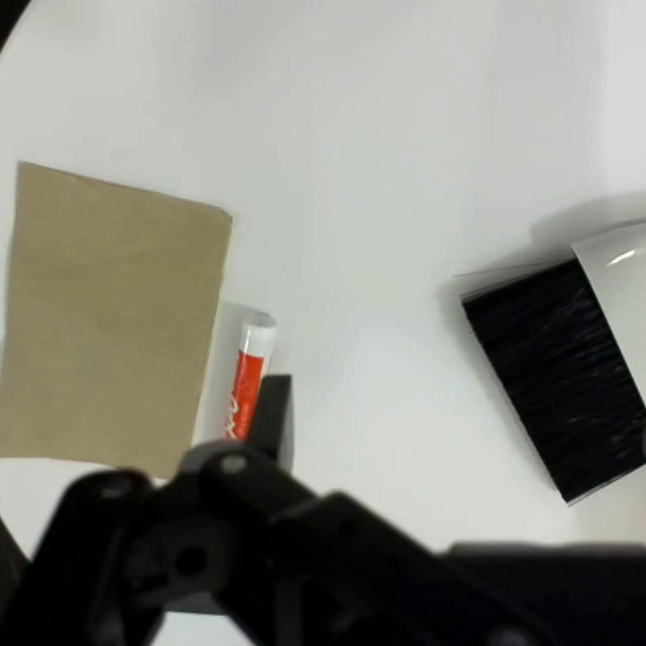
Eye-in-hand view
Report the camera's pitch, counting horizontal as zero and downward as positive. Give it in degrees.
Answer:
69°
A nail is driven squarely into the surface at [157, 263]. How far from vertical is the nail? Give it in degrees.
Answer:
1°
